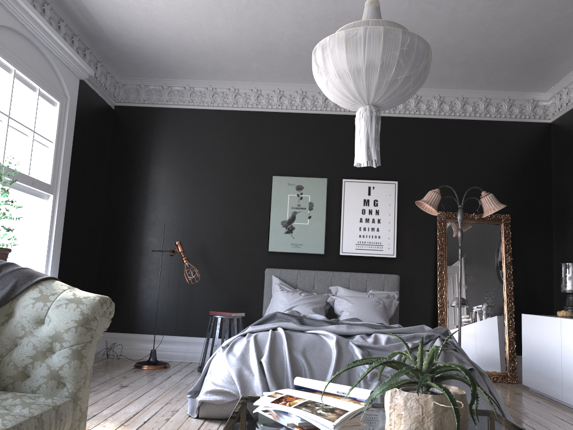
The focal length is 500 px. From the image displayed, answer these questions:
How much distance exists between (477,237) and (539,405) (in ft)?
7.71

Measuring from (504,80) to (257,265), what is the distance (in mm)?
4104

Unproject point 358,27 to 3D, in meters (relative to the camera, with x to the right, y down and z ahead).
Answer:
(0.44, -1.22, 3.06)

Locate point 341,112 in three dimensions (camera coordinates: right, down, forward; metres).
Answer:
(0.77, -1.59, 7.00)

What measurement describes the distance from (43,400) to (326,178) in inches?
196

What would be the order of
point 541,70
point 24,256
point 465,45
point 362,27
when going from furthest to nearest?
point 541,70 > point 465,45 > point 24,256 > point 362,27

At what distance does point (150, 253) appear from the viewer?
6.86m

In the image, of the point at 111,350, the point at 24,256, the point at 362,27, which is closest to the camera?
the point at 362,27

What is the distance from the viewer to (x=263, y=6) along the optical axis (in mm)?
5116

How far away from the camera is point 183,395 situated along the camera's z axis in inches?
183

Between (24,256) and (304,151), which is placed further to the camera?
(304,151)

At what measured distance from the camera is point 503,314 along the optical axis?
647 cm

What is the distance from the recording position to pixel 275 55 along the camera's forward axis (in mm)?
6184

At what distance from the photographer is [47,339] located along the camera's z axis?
2660 millimetres

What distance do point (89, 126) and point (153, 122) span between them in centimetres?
99

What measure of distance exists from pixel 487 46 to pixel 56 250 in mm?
5341

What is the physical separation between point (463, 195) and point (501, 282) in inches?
49.6

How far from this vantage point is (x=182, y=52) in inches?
246

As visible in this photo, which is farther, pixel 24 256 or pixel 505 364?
pixel 505 364

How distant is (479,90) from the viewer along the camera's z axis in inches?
271

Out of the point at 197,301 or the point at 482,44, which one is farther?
the point at 197,301

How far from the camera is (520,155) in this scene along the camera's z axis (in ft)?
22.6

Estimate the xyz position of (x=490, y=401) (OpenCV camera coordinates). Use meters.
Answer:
(0.58, 0.50, 1.40)
